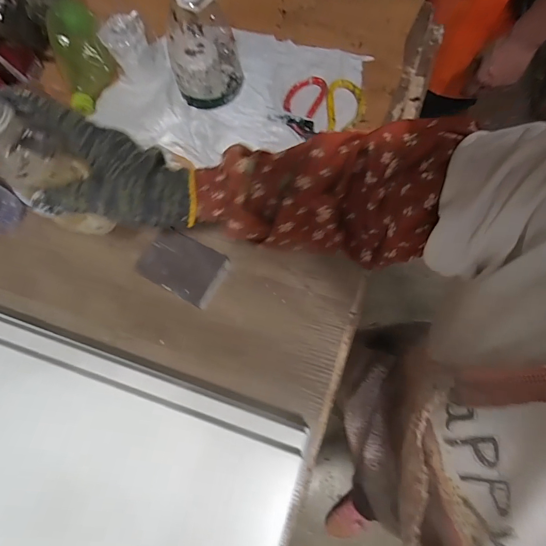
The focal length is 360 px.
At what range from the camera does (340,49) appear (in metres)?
0.559

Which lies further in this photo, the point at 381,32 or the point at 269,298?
the point at 381,32

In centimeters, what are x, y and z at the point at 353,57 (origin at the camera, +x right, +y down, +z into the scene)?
(12.7, -33.8, 55.7)

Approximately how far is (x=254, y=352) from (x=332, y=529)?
919 mm

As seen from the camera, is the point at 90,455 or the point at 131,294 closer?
the point at 131,294

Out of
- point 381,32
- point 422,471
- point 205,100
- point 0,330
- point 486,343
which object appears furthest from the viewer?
point 381,32

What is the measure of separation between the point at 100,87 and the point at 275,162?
1.398ft

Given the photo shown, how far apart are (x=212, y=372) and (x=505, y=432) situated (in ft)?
0.959

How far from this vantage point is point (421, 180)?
0.811 ft

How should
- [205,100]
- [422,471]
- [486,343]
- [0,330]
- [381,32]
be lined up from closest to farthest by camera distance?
[486,343], [422,471], [0,330], [205,100], [381,32]

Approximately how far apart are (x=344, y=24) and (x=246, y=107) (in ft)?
0.723

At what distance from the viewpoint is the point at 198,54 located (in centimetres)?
47.1

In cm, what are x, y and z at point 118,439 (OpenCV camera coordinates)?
(-28.7, 31.0, 66.0)

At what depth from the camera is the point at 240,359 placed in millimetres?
415

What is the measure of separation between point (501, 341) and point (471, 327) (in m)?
0.028

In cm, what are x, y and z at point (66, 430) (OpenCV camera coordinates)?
(-36.7, 27.9, 63.0)

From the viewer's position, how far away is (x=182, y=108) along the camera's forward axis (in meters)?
0.546

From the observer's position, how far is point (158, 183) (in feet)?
0.969

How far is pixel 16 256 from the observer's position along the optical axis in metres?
0.473

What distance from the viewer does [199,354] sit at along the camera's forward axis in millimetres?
420

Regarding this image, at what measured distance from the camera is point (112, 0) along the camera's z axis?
2.300ft

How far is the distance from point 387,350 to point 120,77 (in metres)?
0.601

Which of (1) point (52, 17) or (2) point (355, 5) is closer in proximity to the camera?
(1) point (52, 17)
